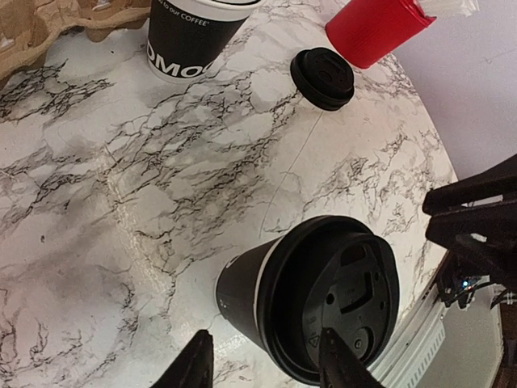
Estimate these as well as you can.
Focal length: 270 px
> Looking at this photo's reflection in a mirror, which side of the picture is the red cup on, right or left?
Left
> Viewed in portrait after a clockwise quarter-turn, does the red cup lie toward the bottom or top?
Bottom
